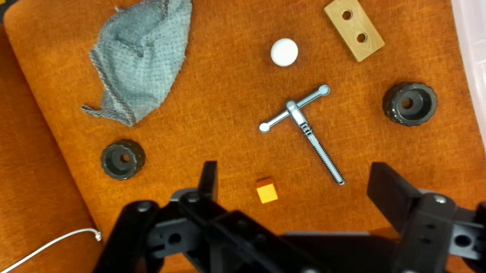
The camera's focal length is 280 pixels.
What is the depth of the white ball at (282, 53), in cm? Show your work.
Actual span: about 3.6 cm
Edges: (273, 62), (294, 42)
Span in the image = sqrt((294 - 273)^2 + (62 - 42)^2) = 29 px
Distance from the camera = focal length * actual span / span in the image = 280 * 3.6 / 29 = 34.8 cm
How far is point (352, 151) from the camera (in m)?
0.403
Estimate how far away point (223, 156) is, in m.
0.424
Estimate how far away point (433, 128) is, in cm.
38.1
